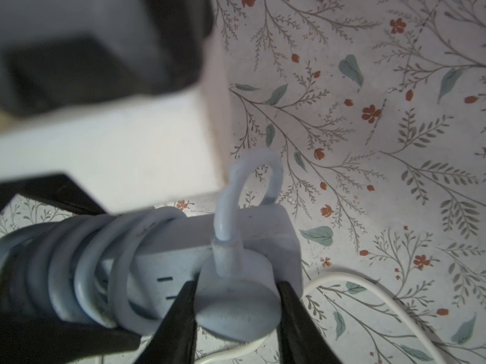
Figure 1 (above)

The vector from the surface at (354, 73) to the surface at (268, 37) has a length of 10 centimeters.
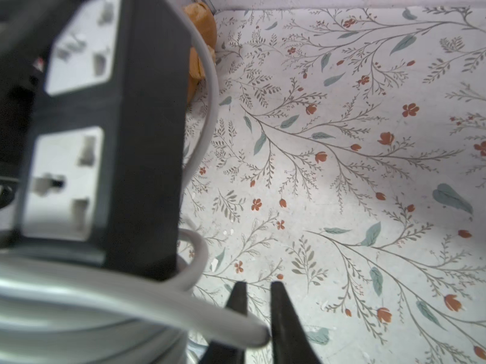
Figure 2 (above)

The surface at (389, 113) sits 23 centimeters from the camera.
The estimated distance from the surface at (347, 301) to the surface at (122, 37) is 25 centimeters.
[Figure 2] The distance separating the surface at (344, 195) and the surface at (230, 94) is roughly 28 centimeters.
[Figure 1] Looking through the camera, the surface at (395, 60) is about 20 centimeters away.
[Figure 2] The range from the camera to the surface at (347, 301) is 20 centimeters.
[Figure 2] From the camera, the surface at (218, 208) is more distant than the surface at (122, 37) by 25 centimeters.
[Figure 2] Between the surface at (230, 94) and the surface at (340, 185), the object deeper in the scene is the surface at (230, 94).
